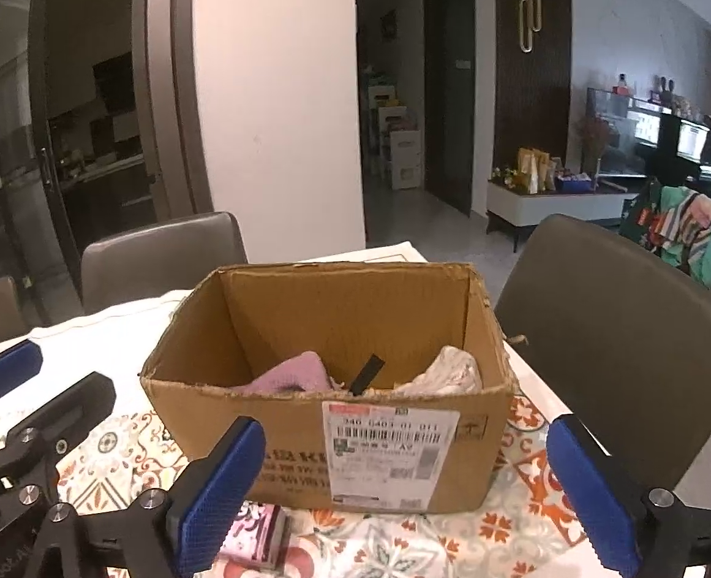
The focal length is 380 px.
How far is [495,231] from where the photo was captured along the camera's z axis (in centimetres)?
260.9

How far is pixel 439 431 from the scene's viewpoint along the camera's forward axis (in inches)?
7.69

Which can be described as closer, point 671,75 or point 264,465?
point 264,465

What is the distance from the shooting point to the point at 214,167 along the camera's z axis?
4.257 ft

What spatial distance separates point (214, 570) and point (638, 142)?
3.64 metres

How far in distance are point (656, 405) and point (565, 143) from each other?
2.71m

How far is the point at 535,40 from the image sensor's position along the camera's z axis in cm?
194.1

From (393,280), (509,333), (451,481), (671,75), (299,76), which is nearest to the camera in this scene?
(451,481)

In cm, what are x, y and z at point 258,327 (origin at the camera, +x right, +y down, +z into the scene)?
(-9.5, 3.6, 35.6)

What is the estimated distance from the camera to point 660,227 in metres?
0.91

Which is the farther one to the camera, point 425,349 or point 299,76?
point 299,76

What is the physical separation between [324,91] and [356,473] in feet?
4.40

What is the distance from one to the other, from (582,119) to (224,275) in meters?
2.94

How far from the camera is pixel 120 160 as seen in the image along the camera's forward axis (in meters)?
2.78

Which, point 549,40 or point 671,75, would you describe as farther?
point 671,75

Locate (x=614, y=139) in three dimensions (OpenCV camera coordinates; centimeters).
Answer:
(202.2, -125.6, 234.1)

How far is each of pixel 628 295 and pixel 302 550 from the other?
422 millimetres

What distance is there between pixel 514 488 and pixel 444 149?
3209mm

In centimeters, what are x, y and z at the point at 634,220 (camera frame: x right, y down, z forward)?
(91.4, -24.8, 99.5)

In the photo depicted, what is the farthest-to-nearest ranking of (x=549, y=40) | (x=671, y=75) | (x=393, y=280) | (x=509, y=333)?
1. (x=671, y=75)
2. (x=549, y=40)
3. (x=509, y=333)
4. (x=393, y=280)

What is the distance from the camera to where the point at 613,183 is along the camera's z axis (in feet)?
7.70

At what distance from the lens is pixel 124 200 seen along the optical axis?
2907mm

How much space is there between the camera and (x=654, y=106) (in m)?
2.23
